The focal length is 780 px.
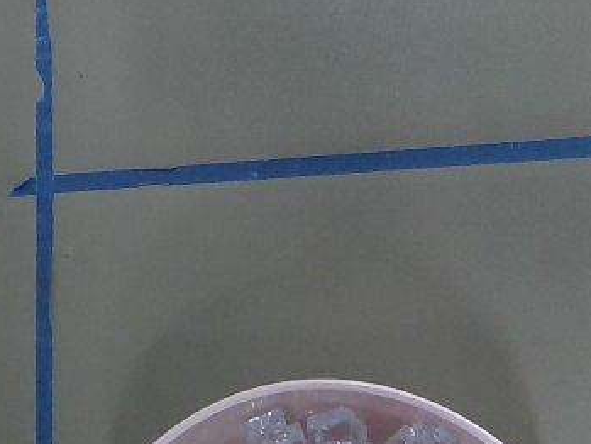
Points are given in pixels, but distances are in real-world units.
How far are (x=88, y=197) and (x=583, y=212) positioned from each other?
9.83 inches

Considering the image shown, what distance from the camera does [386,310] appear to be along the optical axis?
0.39m

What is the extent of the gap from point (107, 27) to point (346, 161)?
0.15 m

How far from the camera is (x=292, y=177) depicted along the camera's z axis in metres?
0.40

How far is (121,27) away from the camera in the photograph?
1.359 feet

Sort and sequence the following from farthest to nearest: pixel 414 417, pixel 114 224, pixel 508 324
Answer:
pixel 114 224, pixel 508 324, pixel 414 417

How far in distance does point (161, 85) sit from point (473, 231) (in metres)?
0.18

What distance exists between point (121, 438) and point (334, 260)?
140 millimetres

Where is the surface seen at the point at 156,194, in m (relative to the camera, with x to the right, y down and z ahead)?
(-0.073, -0.015, 0.408)

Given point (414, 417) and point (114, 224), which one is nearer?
point (414, 417)

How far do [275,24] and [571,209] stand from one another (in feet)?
0.57

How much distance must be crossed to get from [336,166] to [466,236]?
0.07m

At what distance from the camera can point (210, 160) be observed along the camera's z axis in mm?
405

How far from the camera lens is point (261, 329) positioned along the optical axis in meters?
0.40

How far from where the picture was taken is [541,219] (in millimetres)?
382

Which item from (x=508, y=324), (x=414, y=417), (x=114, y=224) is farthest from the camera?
(x=114, y=224)

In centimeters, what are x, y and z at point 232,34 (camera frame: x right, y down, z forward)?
(-3.3, -9.9, 40.6)

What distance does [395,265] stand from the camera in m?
0.39

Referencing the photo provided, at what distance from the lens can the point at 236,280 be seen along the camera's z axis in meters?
0.40

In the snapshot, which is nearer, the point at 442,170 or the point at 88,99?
the point at 442,170

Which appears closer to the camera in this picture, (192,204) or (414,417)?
(414,417)

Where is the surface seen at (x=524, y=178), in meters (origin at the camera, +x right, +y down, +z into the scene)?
(0.111, -0.021, 0.384)

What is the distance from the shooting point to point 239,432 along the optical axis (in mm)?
350
